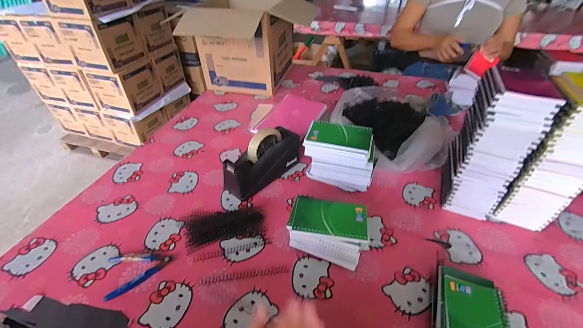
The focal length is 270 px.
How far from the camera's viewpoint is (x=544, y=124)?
0.44 m

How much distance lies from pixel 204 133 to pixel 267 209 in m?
0.40

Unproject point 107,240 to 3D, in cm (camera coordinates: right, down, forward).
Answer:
(-38.1, 15.8, 56.5)

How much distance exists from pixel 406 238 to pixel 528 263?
22.3 cm

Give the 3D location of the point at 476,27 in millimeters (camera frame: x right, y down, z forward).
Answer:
(735, -544, 1084)

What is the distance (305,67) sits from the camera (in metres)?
1.28

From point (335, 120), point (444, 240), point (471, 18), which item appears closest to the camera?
point (444, 240)

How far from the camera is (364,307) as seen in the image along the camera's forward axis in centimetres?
46.0

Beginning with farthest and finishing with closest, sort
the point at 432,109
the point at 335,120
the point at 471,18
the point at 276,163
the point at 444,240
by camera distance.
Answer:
1. the point at 471,18
2. the point at 432,109
3. the point at 335,120
4. the point at 276,163
5. the point at 444,240

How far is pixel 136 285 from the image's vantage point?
486 millimetres

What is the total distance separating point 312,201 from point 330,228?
0.215 feet

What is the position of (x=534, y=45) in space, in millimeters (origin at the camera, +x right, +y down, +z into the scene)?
(1645, -807, 1846)

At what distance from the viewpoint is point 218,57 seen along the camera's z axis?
3.397 feet

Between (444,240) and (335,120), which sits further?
(335,120)

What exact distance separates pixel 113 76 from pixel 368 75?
1658 millimetres

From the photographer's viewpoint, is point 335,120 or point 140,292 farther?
point 335,120

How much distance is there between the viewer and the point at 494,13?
106.5 cm

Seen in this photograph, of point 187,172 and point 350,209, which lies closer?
point 350,209

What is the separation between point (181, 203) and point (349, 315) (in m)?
0.43

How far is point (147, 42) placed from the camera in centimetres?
200.5

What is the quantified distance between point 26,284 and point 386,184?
2.499ft

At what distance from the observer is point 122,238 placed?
56.9cm

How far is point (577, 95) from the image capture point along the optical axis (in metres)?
0.44
